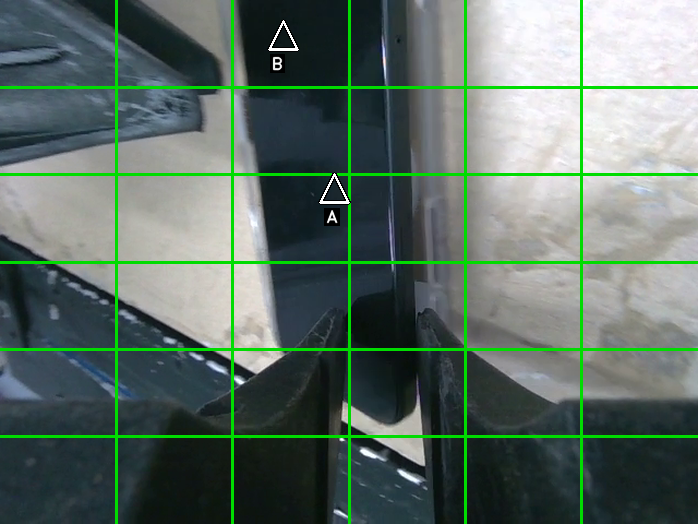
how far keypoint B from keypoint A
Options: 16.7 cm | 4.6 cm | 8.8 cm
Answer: 4.6 cm
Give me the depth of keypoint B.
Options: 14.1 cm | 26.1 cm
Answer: 14.1 cm
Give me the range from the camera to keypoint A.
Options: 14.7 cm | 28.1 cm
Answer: 14.7 cm
